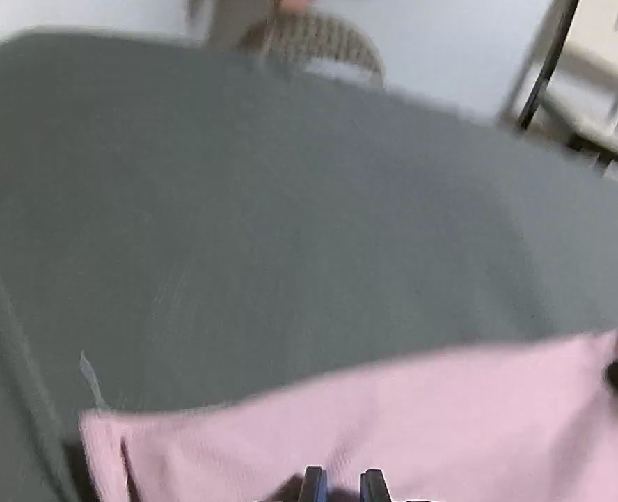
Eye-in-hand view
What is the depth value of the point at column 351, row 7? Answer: 162.5 cm.
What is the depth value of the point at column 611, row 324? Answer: 32.7 cm.
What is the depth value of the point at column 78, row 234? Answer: 26.0 cm.
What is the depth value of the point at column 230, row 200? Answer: 31.9 cm.
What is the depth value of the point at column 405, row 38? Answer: 167.4 cm.
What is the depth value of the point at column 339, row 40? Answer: 163.8 cm.
